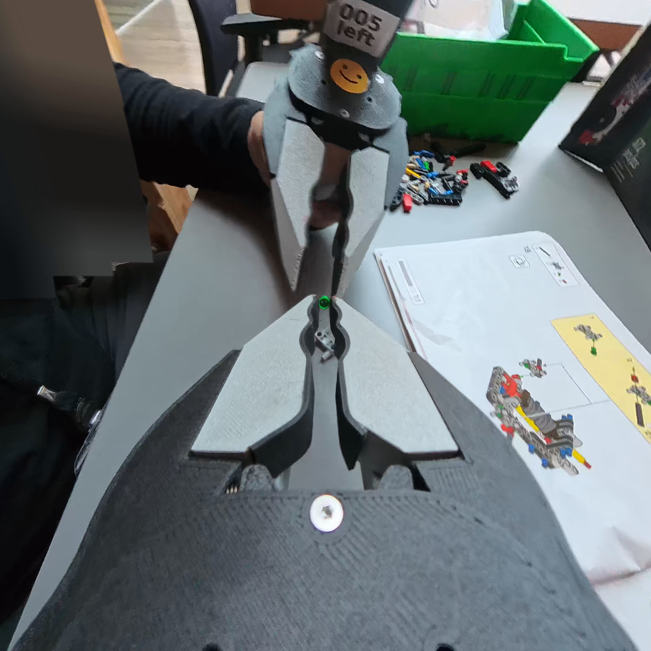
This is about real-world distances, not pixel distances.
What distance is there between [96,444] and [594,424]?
0.341 m

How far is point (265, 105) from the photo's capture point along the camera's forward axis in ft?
0.525

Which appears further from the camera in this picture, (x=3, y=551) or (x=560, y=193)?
(x=560, y=193)

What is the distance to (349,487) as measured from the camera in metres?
0.175

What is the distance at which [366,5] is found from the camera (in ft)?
0.478

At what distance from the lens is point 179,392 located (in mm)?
200

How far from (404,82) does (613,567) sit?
465 millimetres

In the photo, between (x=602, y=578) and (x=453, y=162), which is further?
(x=453, y=162)

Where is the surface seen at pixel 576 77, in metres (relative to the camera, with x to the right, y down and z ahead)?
(0.466, -0.461, 0.507)

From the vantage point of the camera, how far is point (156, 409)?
0.194 m

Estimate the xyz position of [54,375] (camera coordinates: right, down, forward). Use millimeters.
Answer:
(-235, 43, 236)

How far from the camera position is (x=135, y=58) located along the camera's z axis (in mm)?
2142

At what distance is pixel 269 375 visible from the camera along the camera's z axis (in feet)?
0.279

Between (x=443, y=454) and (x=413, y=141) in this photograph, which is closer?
(x=443, y=454)

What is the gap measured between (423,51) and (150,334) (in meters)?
0.407

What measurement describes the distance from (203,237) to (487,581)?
1.004ft

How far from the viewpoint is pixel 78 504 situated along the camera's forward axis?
6.51 inches

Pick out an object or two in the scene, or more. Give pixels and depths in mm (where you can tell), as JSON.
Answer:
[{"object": "open instruction booklet", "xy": [493, 317], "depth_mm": 240}, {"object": "small green pin", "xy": [324, 302]}, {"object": "black box", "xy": [620, 105], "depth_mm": 325}, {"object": "green bin", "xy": [475, 77], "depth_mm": 321}]
